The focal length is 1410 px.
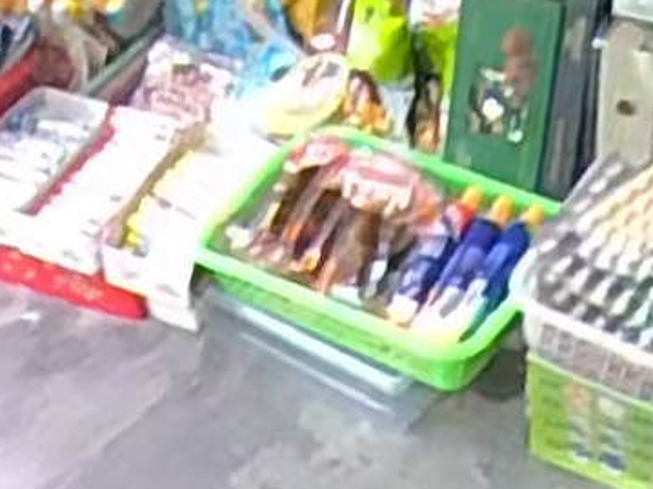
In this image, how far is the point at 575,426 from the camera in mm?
1057

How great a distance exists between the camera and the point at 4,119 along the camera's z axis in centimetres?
126.6

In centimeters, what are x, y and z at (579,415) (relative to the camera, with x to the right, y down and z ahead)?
(18.5, 12.5, 104.8)

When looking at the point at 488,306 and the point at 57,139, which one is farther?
the point at 57,139

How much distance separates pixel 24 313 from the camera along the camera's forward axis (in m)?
1.278

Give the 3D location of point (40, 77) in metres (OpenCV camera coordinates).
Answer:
(-0.264, -0.155, 1.290)

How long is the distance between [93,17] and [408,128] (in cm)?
36.0

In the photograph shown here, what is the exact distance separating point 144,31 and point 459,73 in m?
0.364

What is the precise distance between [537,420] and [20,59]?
0.572 m

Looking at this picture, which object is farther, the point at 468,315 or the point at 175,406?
the point at 175,406

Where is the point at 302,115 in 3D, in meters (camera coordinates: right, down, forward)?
(-0.021, -0.114, 1.247)

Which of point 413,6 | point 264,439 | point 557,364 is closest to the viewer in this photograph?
point 557,364

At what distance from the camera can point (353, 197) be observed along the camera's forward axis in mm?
1148

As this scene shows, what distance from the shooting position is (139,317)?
1.257 metres

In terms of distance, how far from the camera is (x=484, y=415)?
1.125m

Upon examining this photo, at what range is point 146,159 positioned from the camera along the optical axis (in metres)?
1.238

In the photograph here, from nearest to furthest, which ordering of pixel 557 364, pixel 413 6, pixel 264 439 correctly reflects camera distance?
1. pixel 557 364
2. pixel 264 439
3. pixel 413 6

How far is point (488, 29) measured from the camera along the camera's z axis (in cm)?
113.8

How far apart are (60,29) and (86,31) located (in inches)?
0.99

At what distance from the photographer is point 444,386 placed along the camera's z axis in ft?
3.438

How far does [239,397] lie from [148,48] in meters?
0.381

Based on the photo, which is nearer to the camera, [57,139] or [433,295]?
[433,295]

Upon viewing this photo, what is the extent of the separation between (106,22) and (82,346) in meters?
0.335
